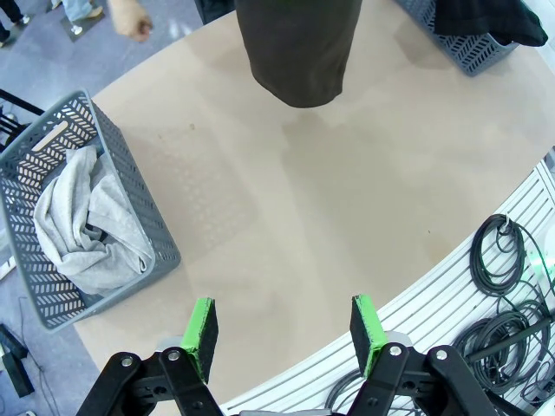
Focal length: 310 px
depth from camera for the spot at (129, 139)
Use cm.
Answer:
Maybe 49.7 centimetres.
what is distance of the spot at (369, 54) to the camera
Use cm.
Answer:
It's about 51.1 centimetres away.
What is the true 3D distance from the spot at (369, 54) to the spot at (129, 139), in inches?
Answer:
Somewhere around 18.1 inches.
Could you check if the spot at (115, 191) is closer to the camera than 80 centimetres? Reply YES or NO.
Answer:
YES
